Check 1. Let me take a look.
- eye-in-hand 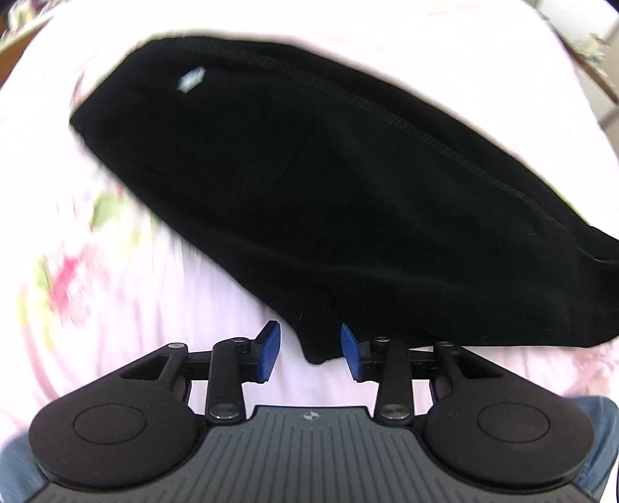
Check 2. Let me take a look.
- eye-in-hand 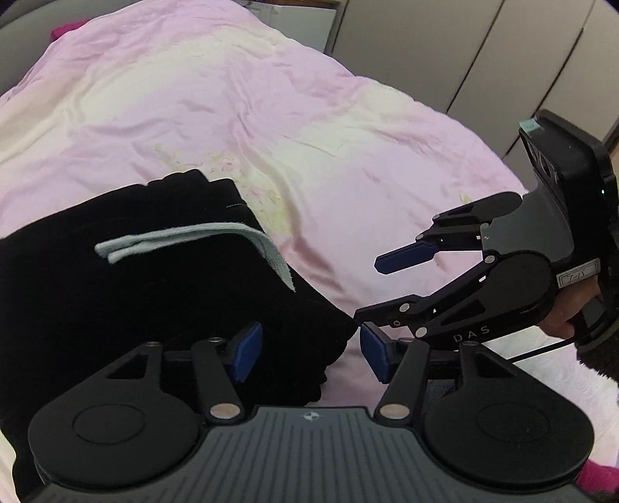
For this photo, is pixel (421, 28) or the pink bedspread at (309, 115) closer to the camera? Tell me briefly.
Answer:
The pink bedspread at (309, 115), I think.
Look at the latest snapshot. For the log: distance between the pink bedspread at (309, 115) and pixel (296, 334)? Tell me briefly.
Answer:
33.4 centimetres
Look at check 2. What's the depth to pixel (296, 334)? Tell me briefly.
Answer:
Depth: 18.4 centimetres.
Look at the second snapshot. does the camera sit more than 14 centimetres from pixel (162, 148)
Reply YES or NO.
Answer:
YES
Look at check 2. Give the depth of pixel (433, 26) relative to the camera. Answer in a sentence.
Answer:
That's 102.9 centimetres.
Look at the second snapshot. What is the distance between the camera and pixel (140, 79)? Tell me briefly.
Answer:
Somewhere near 37.3 centimetres.
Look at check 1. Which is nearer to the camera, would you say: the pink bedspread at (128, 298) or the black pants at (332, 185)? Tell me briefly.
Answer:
The pink bedspread.
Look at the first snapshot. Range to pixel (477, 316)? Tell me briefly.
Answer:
Roughly 21.0 centimetres from the viewpoint.
